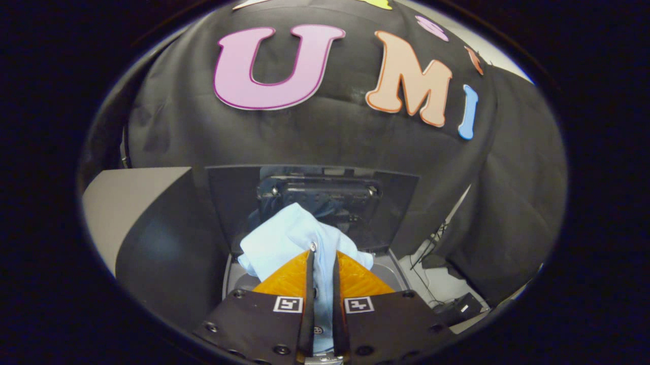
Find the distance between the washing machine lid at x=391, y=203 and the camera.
It's about 301 mm away.
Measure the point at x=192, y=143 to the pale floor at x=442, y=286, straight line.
~1699 mm
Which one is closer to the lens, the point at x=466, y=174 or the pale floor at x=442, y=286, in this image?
The nearer one is the point at x=466, y=174.
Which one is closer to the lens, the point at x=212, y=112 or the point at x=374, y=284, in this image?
It's the point at x=374, y=284.
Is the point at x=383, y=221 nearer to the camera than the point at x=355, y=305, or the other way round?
Pretty sure it's the point at x=355, y=305.
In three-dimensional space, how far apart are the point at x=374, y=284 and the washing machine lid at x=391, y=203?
Straight line: 239 mm.
